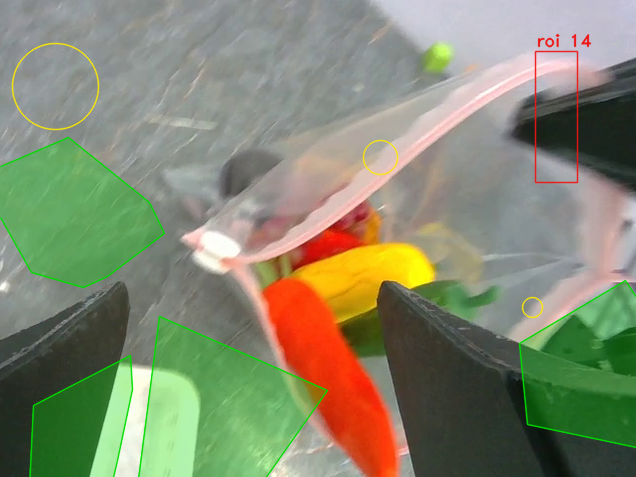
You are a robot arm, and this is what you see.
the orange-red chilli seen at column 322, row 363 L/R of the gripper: right
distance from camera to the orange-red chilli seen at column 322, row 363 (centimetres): 20.9
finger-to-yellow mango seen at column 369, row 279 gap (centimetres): 13.7
